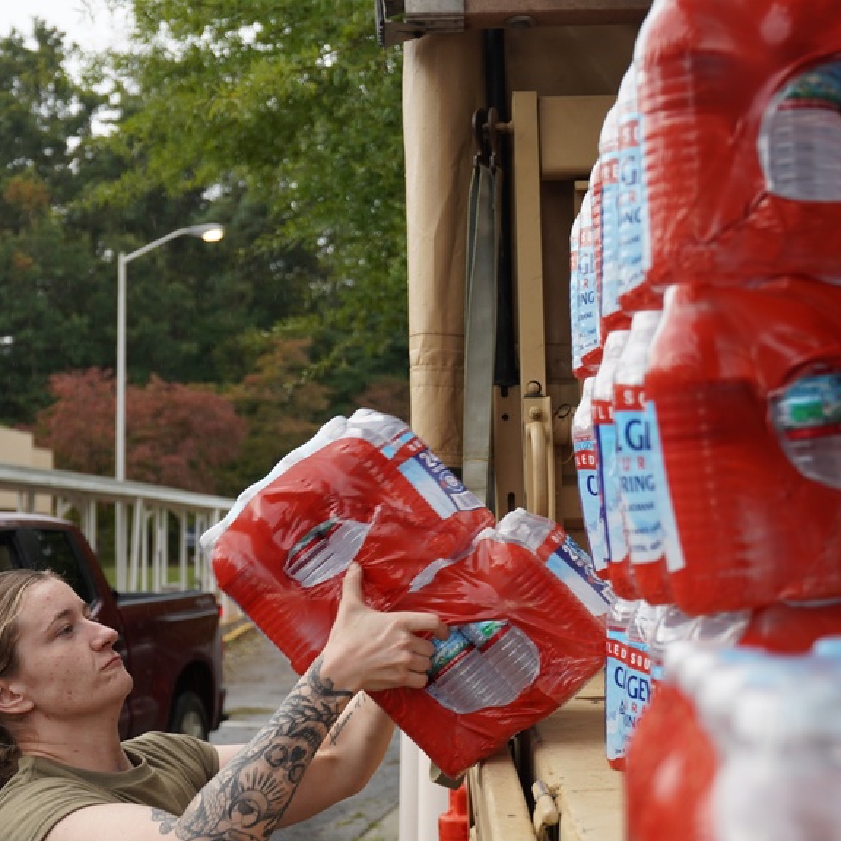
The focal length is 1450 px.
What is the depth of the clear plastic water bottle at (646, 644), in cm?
219.4
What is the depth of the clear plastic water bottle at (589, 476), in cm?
266.5
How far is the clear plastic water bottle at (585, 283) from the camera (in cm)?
267.8
